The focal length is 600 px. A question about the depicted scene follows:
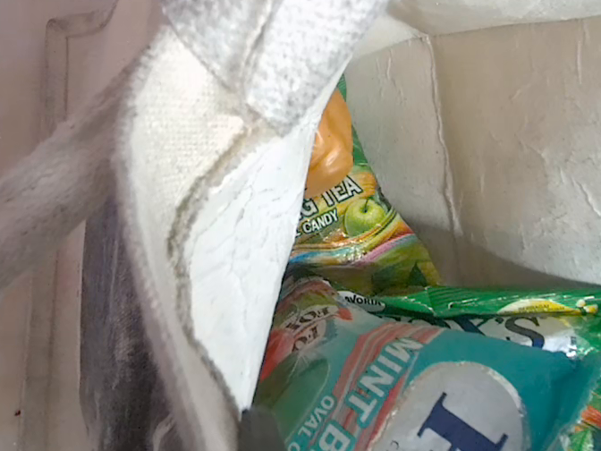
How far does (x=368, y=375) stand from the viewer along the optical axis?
0.199 meters

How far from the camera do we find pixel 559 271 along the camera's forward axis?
0.284 m

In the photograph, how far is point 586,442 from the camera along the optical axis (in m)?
0.259

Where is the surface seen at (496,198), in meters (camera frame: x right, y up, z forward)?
(0.088, 0.014, 0.293)

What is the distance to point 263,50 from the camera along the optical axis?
80 mm

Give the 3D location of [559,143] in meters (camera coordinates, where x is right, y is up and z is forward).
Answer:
(0.103, 0.033, 0.258)

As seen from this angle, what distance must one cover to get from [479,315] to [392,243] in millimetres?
55

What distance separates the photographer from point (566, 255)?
0.279 metres

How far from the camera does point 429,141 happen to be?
312mm

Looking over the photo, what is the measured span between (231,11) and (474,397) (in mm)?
139

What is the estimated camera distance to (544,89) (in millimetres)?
249

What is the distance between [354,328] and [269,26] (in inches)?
6.14

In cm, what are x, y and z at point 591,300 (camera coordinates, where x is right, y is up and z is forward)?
(11.6, -2.5, 27.0)

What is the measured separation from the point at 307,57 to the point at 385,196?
0.251m

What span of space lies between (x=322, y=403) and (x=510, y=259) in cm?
13.9

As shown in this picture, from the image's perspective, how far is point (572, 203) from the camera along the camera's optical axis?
0.267 meters

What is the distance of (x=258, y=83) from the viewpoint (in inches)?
3.23

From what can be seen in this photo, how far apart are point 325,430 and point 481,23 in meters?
0.164
